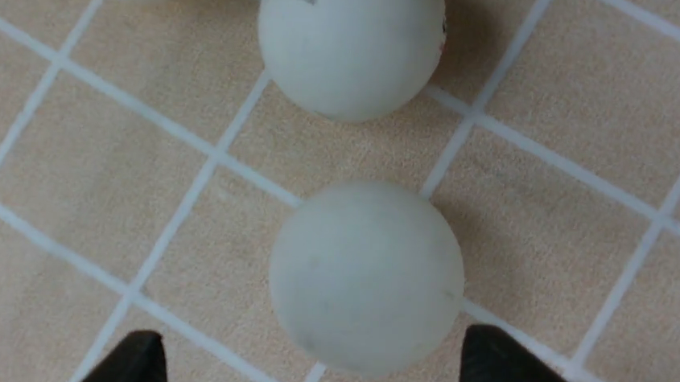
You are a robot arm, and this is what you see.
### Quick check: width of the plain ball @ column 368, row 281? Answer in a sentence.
The width across the plain ball @ column 368, row 281 works out to 3.8 cm.

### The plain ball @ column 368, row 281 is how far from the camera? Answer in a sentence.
The z-distance from the camera to the plain ball @ column 368, row 281 is 13.5 cm.

